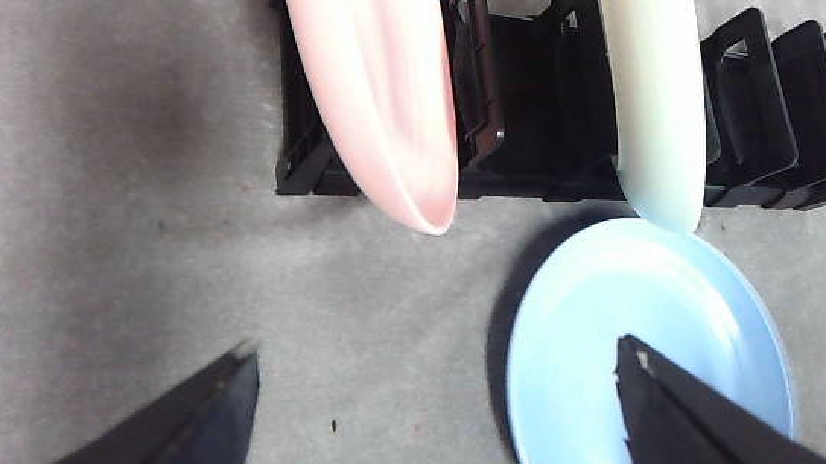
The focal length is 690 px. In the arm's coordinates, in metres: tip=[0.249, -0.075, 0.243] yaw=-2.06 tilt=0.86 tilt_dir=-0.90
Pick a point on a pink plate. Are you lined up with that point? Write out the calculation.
Pink plate: at (368, 90)
Spot straight below the gripper: (237, 443)
Offset right in the picture ≈ 0.005 m
Offset up in the picture ≈ 0.097 m
Picture right, in the arm's axes = (cos(yaw), sin(yaw)) = (cos(-2.06), sin(-2.06)) = (-0.470, -0.883)
Picture up, in the arm's axes = (-sin(yaw), cos(yaw)) = (0.883, -0.470)
Move = offset right × picture right + offset up × picture up = 0.005 × (-0.470, -0.883) + 0.097 × (0.883, -0.470) = (0.083, -0.050) m
Goal = tip + move = (0.249, -0.075) + (0.083, -0.050) = (0.332, -0.125) m
Length of the move = √(0.083² + (-0.050)²) = 0.097 m
Lined up (within 0.02 m)? 0.097 ≥ 0.02, so no
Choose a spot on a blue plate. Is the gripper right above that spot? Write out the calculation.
Blue plate: at (635, 277)
Spot straight below the gripper: (237, 443)
Offset right in the picture ≈ 0.230 m
Offset up in the picture ≈ 0.101 m
Picture right, in the arm's axes = (cos(yaw), sin(yaw)) = (cos(-2.06), sin(-2.06)) = (-0.470, -0.883)
Picture up, in the arm's axes = (-sin(yaw), cos(yaw)) = (0.883, -0.470)
Move = offset right × picture right + offset up × picture up = 0.230 × (-0.470, -0.883) + 0.101 × (0.883, -0.470) = (-0.019, -0.251) m
Goal = tip + move = (0.249, -0.075) + (-0.019, -0.251) = (0.230, -0.326) m
Length of the move = √((-0.019)² + (-0.251)²) = 0.252 m
Lined up (within 0.02 m)? 0.252 ≥ 0.02, so no
